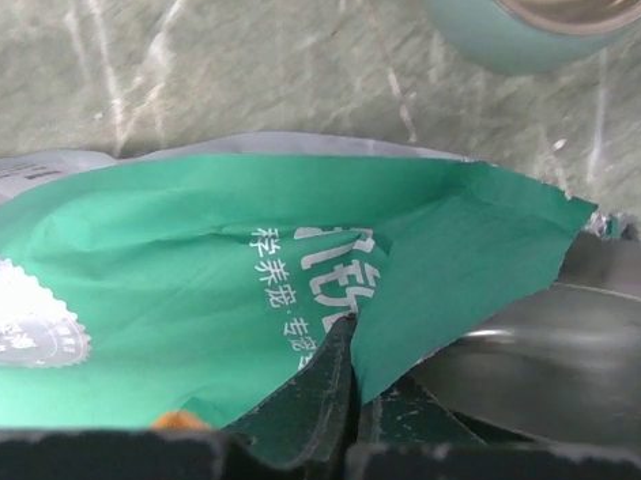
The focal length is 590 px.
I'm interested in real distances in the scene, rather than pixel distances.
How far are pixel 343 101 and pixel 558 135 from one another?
0.439ft

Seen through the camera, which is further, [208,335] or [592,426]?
[208,335]

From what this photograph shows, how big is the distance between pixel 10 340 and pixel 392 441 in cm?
22.5

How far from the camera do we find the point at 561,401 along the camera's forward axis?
183mm

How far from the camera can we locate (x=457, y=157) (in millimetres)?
344

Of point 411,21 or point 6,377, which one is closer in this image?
point 6,377

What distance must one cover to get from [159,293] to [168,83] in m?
0.151

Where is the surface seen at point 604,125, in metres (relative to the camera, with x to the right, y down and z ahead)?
(0.177, -0.072, 0.350)

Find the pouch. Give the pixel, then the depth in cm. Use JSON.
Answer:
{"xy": [158, 260], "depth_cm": 21.9}

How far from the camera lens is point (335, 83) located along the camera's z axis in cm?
33.5

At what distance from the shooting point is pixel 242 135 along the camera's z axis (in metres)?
0.336

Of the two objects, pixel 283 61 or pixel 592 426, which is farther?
pixel 283 61

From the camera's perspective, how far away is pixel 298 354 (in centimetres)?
20.1

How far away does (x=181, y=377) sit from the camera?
224 millimetres

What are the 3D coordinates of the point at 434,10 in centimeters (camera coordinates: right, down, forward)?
(6.3, -12.5, 31.9)

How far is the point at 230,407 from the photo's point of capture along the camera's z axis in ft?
0.703

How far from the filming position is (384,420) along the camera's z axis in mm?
82

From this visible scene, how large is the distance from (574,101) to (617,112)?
3.0 centimetres
